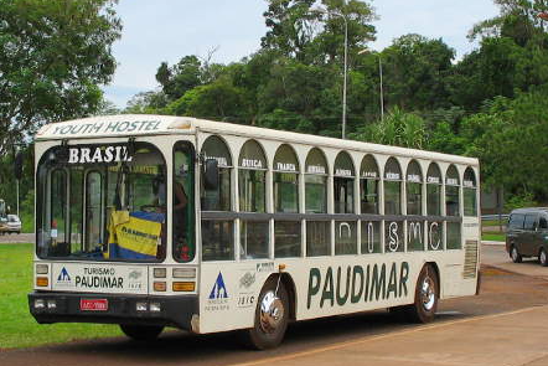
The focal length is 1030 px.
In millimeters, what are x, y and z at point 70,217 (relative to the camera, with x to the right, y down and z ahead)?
(-2590, 442, 12971)

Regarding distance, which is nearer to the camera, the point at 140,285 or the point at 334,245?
the point at 140,285

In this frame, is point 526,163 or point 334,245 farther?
point 526,163

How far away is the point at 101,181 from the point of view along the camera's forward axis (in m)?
12.8

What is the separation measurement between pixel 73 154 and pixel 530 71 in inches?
1515

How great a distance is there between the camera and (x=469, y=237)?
1957 cm

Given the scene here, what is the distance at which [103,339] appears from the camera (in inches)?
580

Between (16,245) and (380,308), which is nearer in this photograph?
(380,308)

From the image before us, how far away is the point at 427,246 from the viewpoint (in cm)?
1816

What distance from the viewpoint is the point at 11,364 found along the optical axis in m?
12.0

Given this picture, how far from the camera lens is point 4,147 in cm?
4875

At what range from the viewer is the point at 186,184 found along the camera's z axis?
12.3 metres

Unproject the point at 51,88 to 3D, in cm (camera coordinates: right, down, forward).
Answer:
(-1036, -438, 4736)

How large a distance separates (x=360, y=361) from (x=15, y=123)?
39.1 m

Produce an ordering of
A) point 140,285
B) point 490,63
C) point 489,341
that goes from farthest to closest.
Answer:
point 490,63 → point 489,341 → point 140,285

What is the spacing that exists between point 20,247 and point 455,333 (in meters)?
34.7

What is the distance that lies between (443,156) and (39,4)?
110 ft

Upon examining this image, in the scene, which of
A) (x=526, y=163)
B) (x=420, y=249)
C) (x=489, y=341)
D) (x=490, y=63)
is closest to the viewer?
(x=489, y=341)

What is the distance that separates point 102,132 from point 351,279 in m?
4.80

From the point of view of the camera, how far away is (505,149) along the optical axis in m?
47.8

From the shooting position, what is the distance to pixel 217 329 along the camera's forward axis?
1255 centimetres

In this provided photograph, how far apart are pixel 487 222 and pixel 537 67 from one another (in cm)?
2781

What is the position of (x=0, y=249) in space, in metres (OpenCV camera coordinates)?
(-12.26, 3.01, 45.71)
